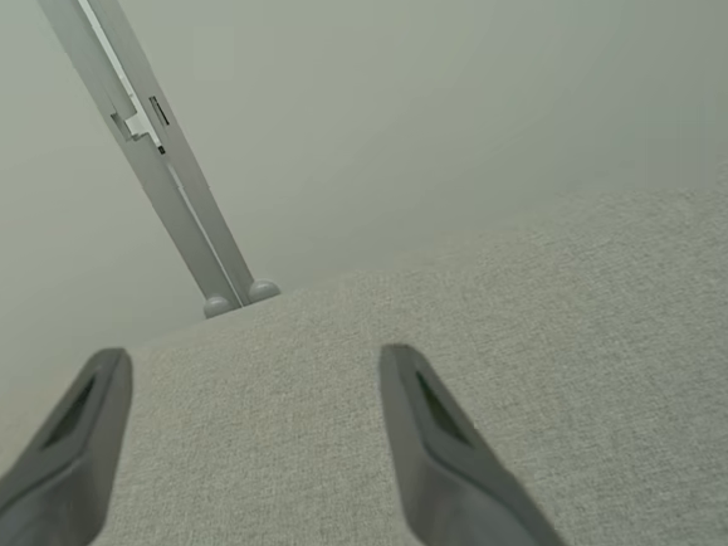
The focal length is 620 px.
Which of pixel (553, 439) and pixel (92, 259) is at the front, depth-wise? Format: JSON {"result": "pixel (553, 439)"}
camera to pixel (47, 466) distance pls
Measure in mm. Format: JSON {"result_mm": 74}
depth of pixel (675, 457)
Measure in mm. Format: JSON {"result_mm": 251}
